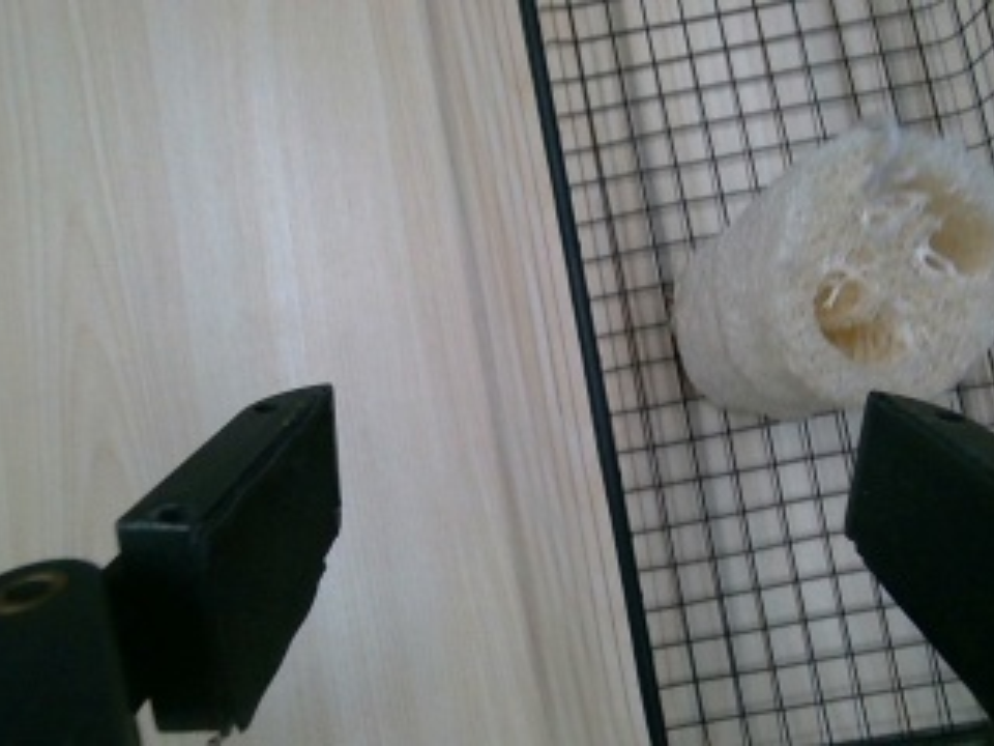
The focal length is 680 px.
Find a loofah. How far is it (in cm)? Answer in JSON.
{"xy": [840, 303], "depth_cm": 15.0}
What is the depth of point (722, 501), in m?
0.225
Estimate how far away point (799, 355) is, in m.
0.148
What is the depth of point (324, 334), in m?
0.236
